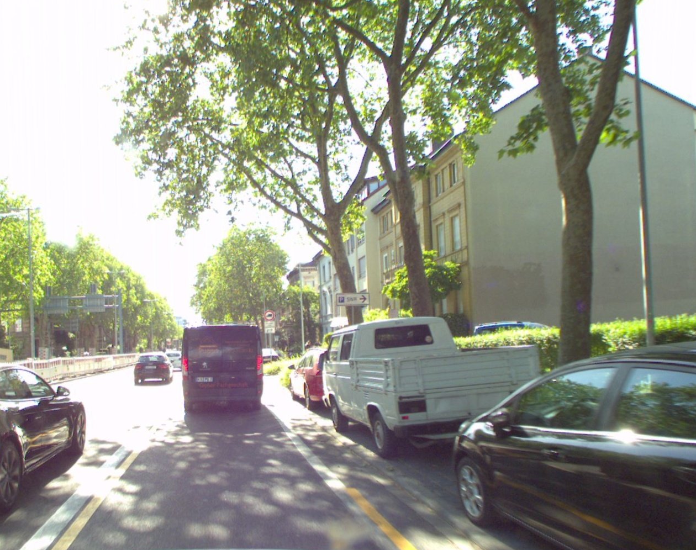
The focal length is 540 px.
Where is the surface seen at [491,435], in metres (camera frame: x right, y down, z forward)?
(1.02, 1.20, 4.29)

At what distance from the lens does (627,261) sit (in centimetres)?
3312

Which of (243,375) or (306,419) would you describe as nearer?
(306,419)

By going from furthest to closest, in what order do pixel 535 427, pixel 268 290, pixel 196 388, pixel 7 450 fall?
pixel 268 290
pixel 196 388
pixel 7 450
pixel 535 427

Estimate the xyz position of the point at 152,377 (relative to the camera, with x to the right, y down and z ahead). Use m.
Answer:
(-8.71, 4.40, 22.28)

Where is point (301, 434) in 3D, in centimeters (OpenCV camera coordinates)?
(-85, 276, 932)

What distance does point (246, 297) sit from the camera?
69216 mm

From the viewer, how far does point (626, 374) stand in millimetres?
3368

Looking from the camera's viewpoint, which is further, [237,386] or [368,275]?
[368,275]

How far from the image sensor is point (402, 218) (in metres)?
15.3

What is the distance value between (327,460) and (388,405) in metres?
1.13

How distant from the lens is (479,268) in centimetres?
3110

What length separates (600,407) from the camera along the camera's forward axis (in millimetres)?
3393

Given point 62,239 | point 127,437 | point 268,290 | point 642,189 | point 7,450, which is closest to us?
point 7,450

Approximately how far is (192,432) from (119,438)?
1.40 metres

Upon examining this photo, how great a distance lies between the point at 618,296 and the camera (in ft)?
107

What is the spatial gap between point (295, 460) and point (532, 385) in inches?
155

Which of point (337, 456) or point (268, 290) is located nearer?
point (337, 456)

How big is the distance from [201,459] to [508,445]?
14.3ft

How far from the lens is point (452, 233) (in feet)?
110

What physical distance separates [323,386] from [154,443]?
3.61 meters

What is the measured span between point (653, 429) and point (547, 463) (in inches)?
25.4

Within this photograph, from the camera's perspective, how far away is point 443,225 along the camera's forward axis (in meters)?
35.0
